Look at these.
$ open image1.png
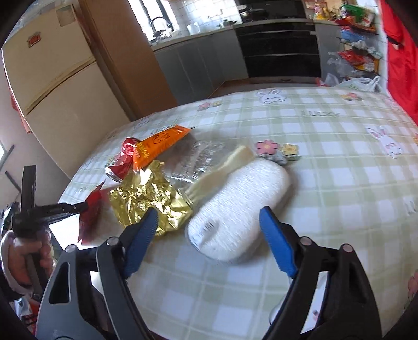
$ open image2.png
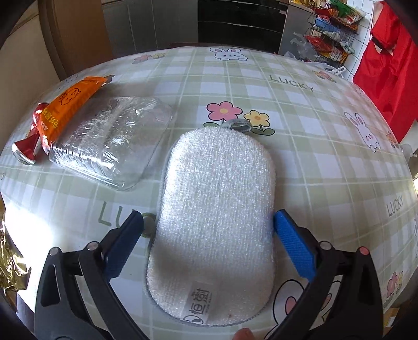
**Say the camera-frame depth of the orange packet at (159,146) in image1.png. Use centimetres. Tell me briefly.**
About 26.1 centimeters.

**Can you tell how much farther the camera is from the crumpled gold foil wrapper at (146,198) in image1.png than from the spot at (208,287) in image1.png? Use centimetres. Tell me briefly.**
Close to 9.3 centimeters.

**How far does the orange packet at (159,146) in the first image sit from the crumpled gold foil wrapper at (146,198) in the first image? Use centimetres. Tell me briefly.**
Somewhere around 8.9 centimeters.

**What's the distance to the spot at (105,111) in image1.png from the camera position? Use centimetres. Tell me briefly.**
66.7 centimeters.

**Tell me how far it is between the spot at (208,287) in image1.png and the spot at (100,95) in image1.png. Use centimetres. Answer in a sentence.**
They're about 88.7 centimeters apart.

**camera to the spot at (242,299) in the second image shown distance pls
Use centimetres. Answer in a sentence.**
It's 6.9 centimeters away.

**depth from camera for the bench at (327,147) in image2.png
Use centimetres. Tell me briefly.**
Roughly 15.6 centimeters from the viewpoint.

